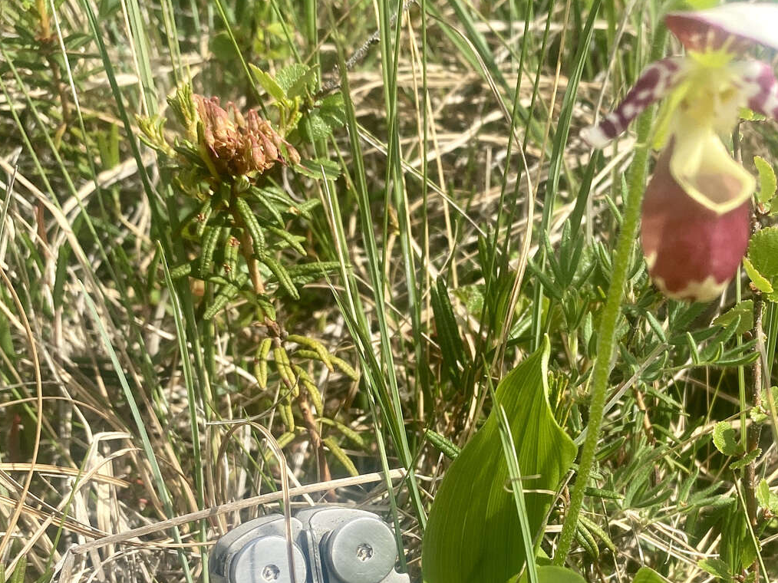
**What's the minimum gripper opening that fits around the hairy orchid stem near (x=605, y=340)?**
4 mm

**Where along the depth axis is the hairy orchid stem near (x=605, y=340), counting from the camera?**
238 mm

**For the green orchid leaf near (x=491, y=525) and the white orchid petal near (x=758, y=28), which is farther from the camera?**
the green orchid leaf

